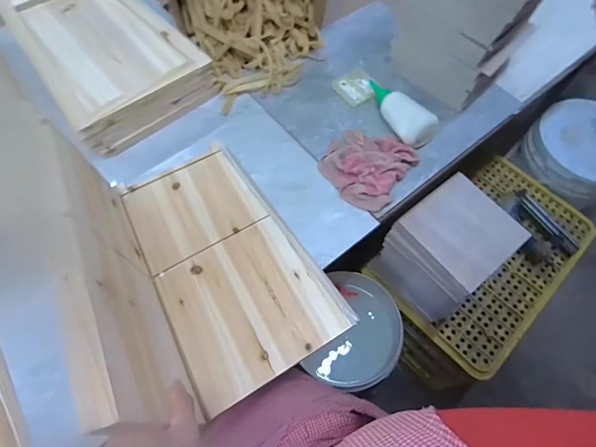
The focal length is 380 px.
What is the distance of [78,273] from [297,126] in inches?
17.79

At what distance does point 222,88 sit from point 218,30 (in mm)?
109

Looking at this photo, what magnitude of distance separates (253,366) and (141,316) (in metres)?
0.153

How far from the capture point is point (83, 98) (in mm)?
623

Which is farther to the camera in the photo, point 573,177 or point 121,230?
point 573,177

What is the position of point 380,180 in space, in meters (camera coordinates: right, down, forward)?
(0.133, -0.069, 0.610)

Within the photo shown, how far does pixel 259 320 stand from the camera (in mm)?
513

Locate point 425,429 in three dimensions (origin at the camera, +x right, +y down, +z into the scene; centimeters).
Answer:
(9.2, 14.9, 27.4)

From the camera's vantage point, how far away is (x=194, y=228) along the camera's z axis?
575 mm

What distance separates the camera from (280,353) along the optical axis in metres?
0.493

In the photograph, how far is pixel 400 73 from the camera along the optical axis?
0.748 meters

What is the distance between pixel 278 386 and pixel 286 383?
0.013m

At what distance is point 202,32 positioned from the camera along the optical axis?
71.3cm

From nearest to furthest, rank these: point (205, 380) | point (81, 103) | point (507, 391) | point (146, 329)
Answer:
point (146, 329) → point (205, 380) → point (81, 103) → point (507, 391)

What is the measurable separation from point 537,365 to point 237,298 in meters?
1.096

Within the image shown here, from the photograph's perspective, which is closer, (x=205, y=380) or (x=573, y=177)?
(x=205, y=380)

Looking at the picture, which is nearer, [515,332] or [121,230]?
[121,230]

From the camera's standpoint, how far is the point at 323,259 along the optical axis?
22.81 inches

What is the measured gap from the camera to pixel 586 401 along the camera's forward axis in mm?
1108

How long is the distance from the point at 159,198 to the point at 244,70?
1.024 feet

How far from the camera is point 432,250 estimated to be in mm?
714

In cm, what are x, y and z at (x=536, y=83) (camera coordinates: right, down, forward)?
(46.8, -27.5, 73.6)

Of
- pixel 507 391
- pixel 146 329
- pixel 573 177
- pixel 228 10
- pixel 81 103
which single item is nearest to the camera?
pixel 146 329
